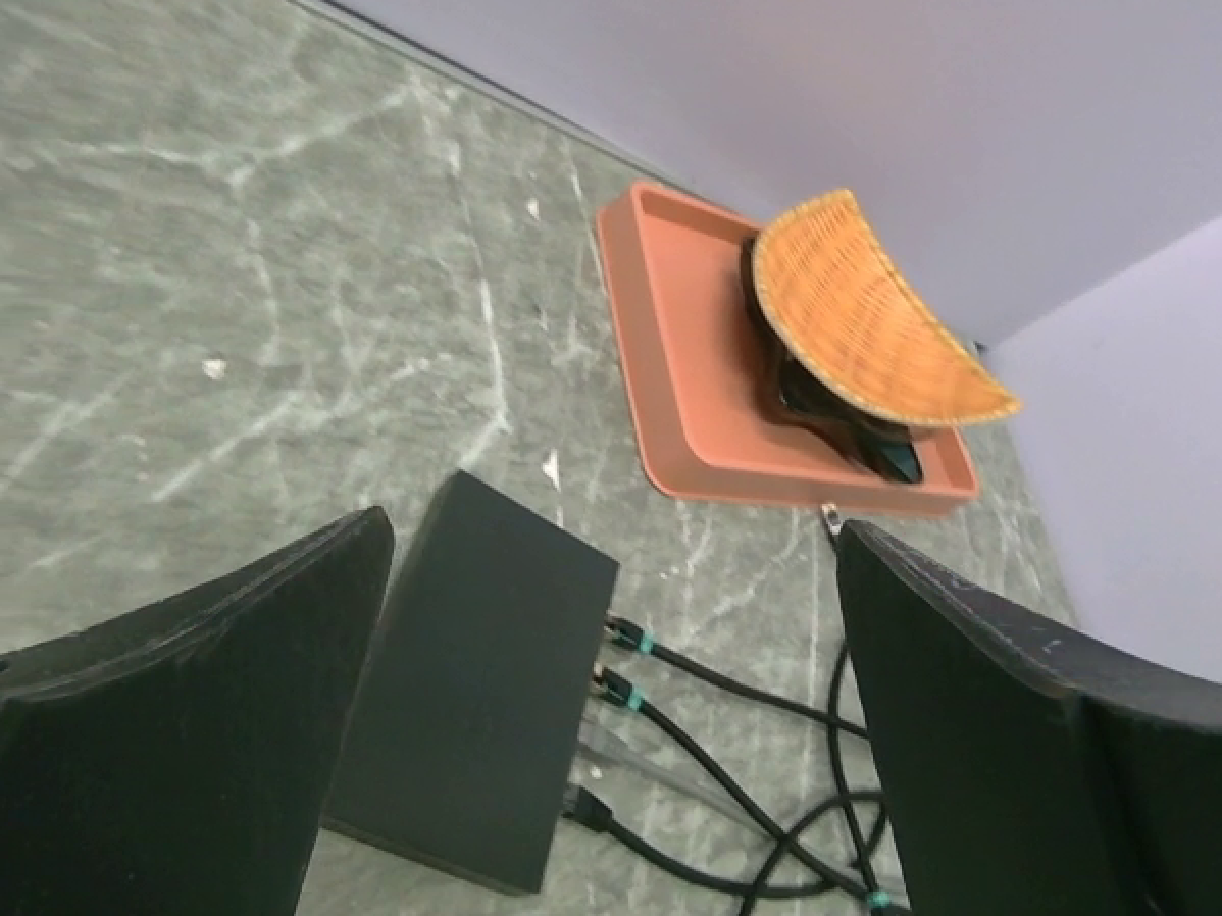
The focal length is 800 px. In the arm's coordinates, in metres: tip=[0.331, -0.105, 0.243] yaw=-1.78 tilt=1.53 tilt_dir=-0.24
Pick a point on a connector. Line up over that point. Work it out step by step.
Connector: at (584, 806)
Where the gripper would land: (256, 773)
Error right in the image ≈ 0.137 m
Error up in the image ≈ 0.006 m (as if seen from straight overhead; perspective puts the point's pixel below the landing spot)
Image right, in the arm's axes = (cos(yaw), sin(yaw)) = (cos(-1.78), sin(-1.78)) = (-0.208, -0.978)
Image up, in the arm's axes = (-sin(yaw), cos(yaw)) = (0.978, -0.208)
Move = error right * image right + error up * image up = 0.137 * (-0.208, -0.978) + 0.006 * (0.978, -0.208) = (-0.023, -0.135) m
New position = tip + move = (0.331, -0.105) + (-0.023, -0.135) = (0.308, -0.240) m
Distance to move = sqrt((-0.023)^2 + (-0.135)^2) = 0.137 m
Already lined up (within 0.02 m)? 0.137 >= 0.02, so no
